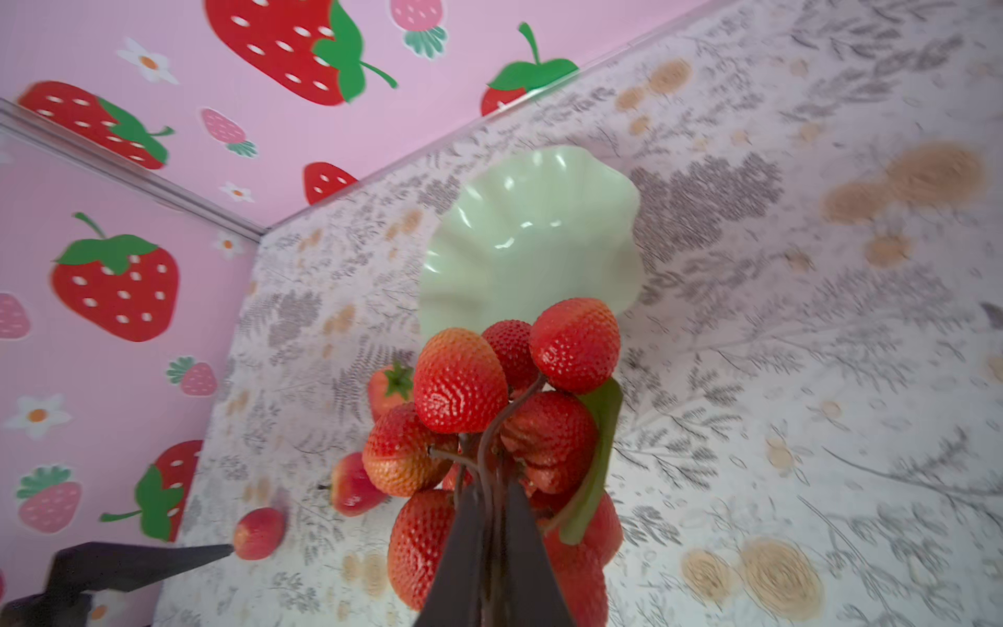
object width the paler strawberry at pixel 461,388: 3.0 centimeters.
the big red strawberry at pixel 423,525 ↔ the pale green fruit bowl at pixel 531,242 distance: 31.3 centimeters.
